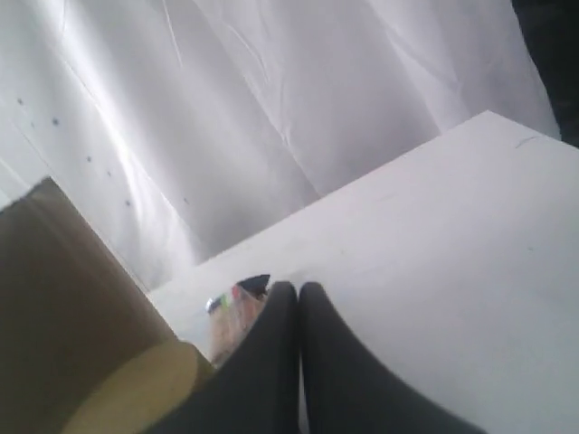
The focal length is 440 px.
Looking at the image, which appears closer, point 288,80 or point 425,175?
point 425,175

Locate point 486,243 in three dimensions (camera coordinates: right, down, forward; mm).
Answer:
(201, 47, 457)

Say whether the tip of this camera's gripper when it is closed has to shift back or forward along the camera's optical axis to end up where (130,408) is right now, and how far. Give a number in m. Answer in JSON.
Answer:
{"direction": "forward", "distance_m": 0.112}

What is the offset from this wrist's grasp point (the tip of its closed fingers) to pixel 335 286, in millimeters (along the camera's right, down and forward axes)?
(54, 71, 408)

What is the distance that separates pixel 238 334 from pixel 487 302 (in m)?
0.247

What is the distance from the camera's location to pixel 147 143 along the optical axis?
793 millimetres

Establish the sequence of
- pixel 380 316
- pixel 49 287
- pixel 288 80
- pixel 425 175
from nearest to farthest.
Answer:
pixel 49 287 < pixel 380 316 < pixel 425 175 < pixel 288 80

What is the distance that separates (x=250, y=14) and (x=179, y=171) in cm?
29.7

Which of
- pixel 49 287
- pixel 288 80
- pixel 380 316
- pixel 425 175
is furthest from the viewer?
pixel 288 80

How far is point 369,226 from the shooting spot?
0.605 metres

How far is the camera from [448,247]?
0.482 metres

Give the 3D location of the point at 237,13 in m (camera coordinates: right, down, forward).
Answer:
(-0.082, -0.296, 0.720)

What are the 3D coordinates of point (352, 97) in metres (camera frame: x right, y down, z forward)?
(0.110, -0.173, 0.768)

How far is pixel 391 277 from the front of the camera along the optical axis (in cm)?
48.9

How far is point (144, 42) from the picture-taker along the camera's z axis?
0.730 m

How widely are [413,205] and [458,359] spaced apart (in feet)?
0.870

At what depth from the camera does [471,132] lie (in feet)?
2.279

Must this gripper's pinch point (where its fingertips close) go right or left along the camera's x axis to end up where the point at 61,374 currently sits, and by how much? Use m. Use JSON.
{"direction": "left", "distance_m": 0.159}

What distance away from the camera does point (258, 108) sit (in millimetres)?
775

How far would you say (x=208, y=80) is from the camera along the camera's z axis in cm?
75.5

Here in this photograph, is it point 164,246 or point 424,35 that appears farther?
point 164,246

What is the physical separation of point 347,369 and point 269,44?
721 mm

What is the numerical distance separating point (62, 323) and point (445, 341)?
30.1 cm

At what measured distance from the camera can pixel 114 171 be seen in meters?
0.817

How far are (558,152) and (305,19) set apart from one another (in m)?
0.421

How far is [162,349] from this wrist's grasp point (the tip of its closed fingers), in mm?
175

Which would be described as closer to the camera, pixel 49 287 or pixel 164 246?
pixel 49 287
